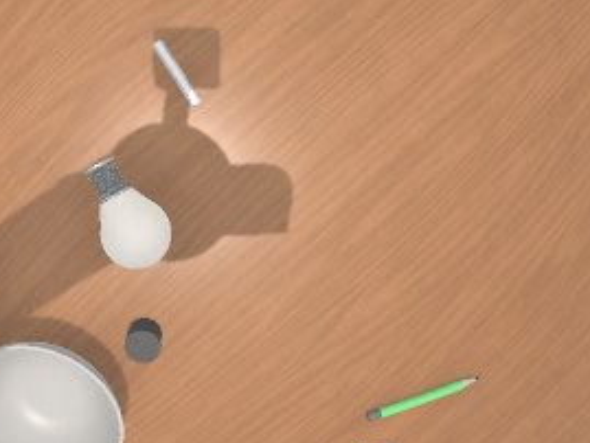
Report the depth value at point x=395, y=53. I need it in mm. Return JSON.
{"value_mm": 363}
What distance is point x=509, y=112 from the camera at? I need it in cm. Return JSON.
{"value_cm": 39.9}
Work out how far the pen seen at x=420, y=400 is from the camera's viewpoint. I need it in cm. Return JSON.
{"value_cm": 42.6}
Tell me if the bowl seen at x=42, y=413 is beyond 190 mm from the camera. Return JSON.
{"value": true}
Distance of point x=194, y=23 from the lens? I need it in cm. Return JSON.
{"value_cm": 32.2}
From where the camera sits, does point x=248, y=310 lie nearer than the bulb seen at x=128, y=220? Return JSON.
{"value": false}
